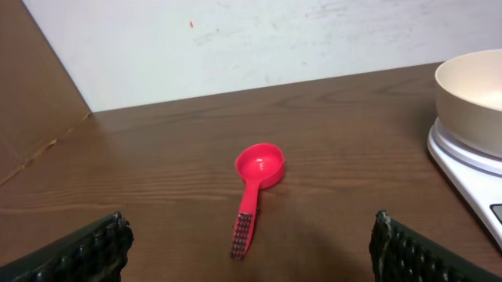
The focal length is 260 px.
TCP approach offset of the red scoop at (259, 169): 0.229 m
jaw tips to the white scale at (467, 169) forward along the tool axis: 0.158 m
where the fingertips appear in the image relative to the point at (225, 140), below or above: below
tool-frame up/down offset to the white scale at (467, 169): 0.073 m down
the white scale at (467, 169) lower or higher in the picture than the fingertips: higher
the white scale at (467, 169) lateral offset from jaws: 0.228 m right
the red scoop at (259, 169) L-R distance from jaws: 0.008 m right
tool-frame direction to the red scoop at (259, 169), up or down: down
